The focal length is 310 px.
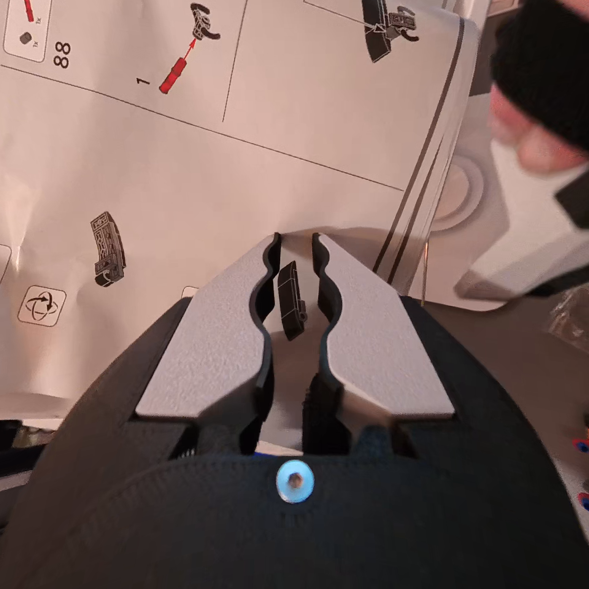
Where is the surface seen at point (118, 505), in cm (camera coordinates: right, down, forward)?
(-2.7, 3.1, 5.0)

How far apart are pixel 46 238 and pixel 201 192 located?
0.231 feet

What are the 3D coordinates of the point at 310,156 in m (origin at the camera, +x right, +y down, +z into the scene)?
(0.007, -0.063, 0.133)

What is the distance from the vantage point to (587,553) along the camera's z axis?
48 mm

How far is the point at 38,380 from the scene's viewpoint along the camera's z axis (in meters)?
0.141

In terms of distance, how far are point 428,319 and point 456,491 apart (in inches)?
1.78

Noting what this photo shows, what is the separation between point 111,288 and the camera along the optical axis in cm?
14.0

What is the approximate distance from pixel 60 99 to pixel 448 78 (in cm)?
16.9

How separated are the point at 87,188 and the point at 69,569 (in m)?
0.135

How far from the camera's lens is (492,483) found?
5.5cm

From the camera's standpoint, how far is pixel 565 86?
0.068 meters

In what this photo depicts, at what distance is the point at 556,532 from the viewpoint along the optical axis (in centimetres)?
5.0

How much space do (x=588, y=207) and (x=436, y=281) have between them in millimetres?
239

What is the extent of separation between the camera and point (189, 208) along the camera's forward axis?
0.136 metres

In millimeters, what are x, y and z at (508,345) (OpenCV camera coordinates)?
(183, 41, 264)

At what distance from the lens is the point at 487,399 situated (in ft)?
0.222

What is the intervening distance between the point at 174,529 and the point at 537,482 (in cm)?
5.9

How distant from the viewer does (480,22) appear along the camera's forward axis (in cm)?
14.7
